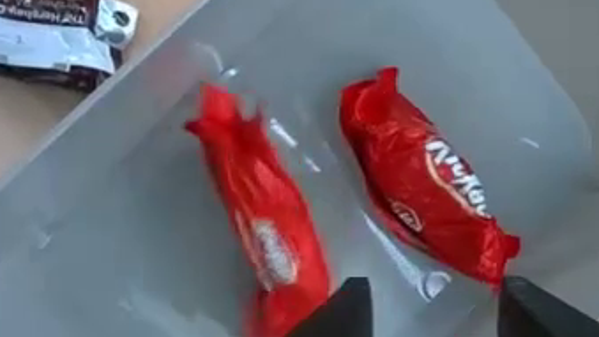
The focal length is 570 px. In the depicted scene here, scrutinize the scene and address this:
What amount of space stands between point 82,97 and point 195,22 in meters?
0.082

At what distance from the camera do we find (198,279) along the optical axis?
19.3 cm

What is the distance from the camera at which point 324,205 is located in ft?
0.655

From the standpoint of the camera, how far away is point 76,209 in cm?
18.8

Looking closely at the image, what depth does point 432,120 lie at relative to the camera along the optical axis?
8.06 inches

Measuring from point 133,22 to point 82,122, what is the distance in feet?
0.266

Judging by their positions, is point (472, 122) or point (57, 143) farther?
point (472, 122)

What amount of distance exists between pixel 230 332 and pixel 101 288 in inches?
1.66

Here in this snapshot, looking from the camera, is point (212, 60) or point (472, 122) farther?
point (472, 122)

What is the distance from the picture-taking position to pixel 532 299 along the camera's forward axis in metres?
0.092

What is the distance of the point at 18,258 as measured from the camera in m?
0.187

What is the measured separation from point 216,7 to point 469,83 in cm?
11.4

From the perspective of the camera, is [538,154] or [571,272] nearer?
[571,272]

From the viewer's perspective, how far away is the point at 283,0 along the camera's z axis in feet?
0.619

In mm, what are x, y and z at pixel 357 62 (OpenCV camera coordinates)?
(21, -36, 200)

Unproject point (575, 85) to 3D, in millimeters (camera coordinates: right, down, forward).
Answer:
(100, -31, 200)

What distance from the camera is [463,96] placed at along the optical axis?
0.677ft

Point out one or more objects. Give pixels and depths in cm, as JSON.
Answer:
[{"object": "grey basket", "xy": [592, 159], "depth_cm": 20.5}]
